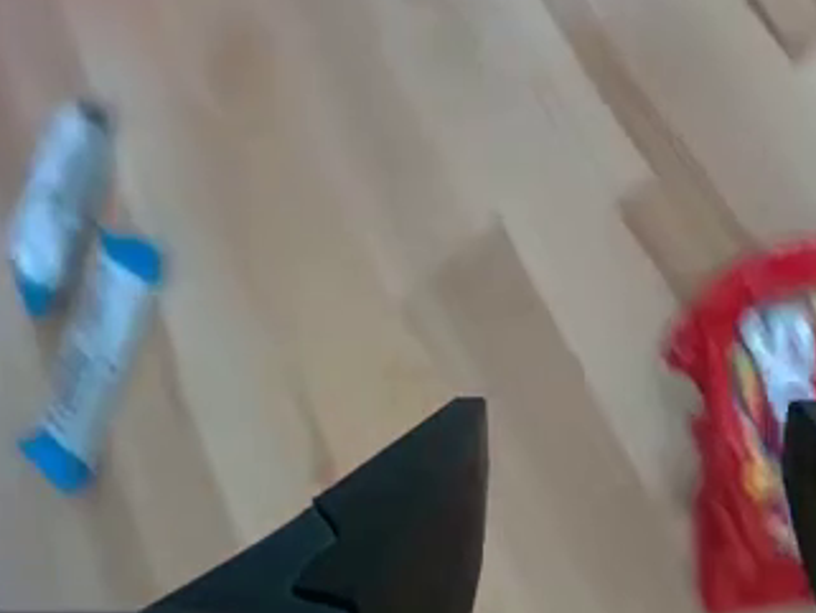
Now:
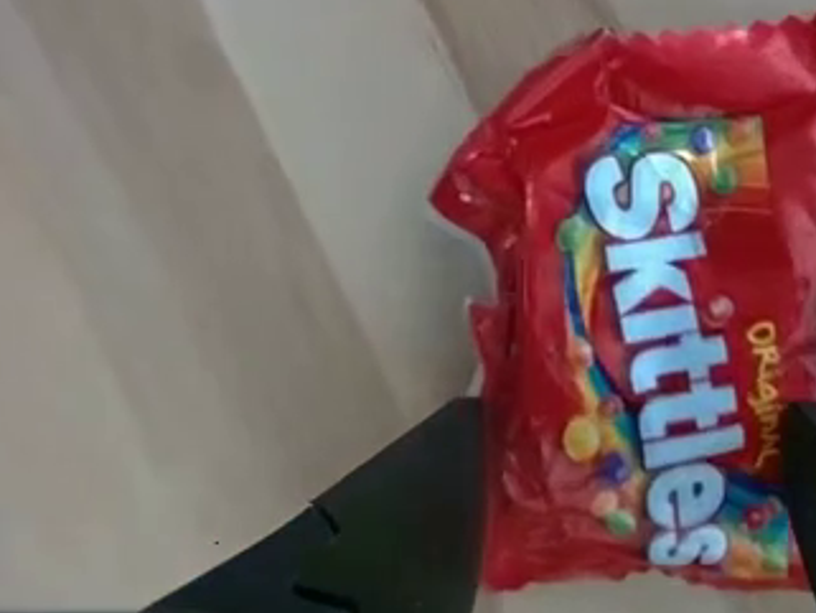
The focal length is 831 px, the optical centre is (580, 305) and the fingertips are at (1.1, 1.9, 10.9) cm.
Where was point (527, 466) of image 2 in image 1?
[728, 506]
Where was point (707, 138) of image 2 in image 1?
[814, 299]
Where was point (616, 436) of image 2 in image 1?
[781, 486]
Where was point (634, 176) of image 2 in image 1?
[772, 327]
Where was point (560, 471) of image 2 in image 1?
[748, 514]
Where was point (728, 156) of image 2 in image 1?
out of view
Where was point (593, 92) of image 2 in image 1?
[744, 284]
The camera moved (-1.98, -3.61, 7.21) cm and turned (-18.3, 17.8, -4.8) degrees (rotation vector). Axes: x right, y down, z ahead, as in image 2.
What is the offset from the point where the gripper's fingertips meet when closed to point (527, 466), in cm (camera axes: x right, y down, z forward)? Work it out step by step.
Same point in image 1: (728, 506)
Lens distortion: small
Corrected for the turn = (728, 506) rotated by (18.3, -17.8, 4.8) degrees = (460, 235)
Disparity in y = 235 - 466 = -231 px
Pixels from centre = 235 - 305 = -70 px
Depth = (focal length × move down - pixels from centre × move ahead) / disparity = (831 × (-3.61) - (-70) × 7.21) / (-231) = (-2999.91 - (-504.7)) / (-231) = -2495.21 / (-231) = 10.8 cm
Right of the camera = (x - centre x) × depth / focal length = (527 - 580) × 10.8 / 831 = -0.7 cm
Down from the camera = (y - centre y) × depth / focal length = (466 - 305) × 10.8 / 831 = 2.1 cm
Offset = (right, down, depth) - fingertips = (-0.7, 2.1, 10.8) - (1.1, 1.9, 10.9) = (-1.8, 0.2, -0.1) cm
Between the fingers? yes
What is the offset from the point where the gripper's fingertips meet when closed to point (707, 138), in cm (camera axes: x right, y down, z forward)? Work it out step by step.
Same point in image 1: (814, 299)
Lens distortion: small
Corrected for the turn = (814, 299) rotated by (18.3, -17.8, 4.8) degrees = (564, 37)
Disparity in x = 564 - 707 = -143 px
Pixels from centre = 564 - 580 = -16 px
Depth = (focal length × move right - pixels from centre × move ahead) / disparity = (831 × (-1.98) - (-16) × 7.21) / (-143) = (-1645.38 - (-115.36)) / (-143) = -1530.02 / (-143) = 10.7 cm
Right of the camera = (x - centre x) × depth / focal length = (707 - 580) × 10.7 / 831 = 1.6 cm
Down from the camera = (y - centre y) × depth / focal length = (138 - 305) × 10.7 / 831 = -2.2 cm
Offset = (right, down, depth) - fingertips = (1.6, -2.2, 10.7) - (1.1, 1.9, 10.9) = (0.5, -4.1, -0.2) cm
Between the fingers? no
